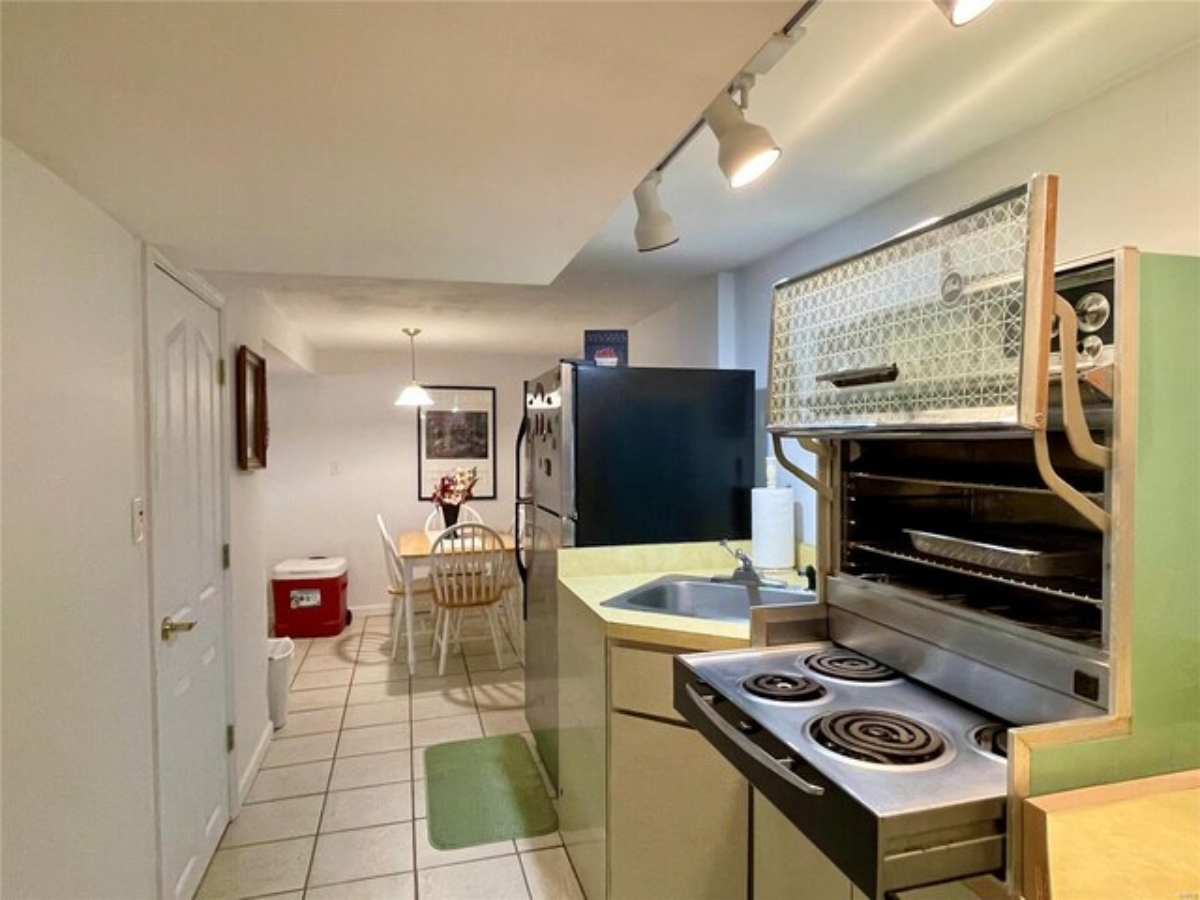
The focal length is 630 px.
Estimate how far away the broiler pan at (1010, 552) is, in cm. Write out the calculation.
Opposite edges: (911, 545), (1092, 567)
Physical size ≈ 29.4 cm
Apparent size = sqrt((1092 - 911)^2 + (567 - 545)^2) = 182 px
Distance = focal length * physical size / apparent size = 630 * 29.4 / 182 = 101.8 cm
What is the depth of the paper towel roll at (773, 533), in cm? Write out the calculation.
Opposite edges: (773, 486), (773, 570)
Physical size ≈ 33.0 cm
Apparent size = 570 - 486 = 84 px
Distance = focal length * physical size / apparent size = 630 * 33.0 / 84 = 247.5 cm
